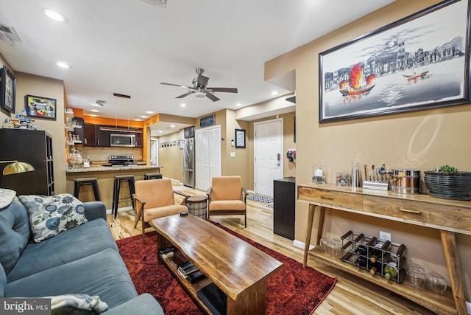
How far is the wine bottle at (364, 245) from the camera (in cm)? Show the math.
Edges: (363, 234), (357, 254)
True size: about 20.2 cm
Apparent size = sqrt((363 - 357)^2 + (254 - 234)^2) = 21 px
Focal length: about 190 px
Distance = focal length * true size / apparent size = 190 * 20.2 / 21 = 182.8 cm
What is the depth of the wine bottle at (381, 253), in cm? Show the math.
Edges: (376, 239), (376, 262)
True size: about 21.0 cm
Apparent size = 262 - 239 = 23 px
Distance = focal length * true size / apparent size = 190 * 21.0 / 23 = 173.5 cm
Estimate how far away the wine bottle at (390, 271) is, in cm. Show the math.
Edges: (389, 265), (389, 279)
True size: about 12.1 cm
Apparent size = 279 - 265 = 14 px
Distance = focal length * true size / apparent size = 190 * 12.1 / 14 = 164.2 cm
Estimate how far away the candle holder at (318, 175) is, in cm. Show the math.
Edges: (318, 165), (318, 183)
True size: about 21.6 cm
Apparent size = 183 - 165 = 18 px
Distance = focal length * true size / apparent size = 190 * 21.6 / 18 = 228.0 cm
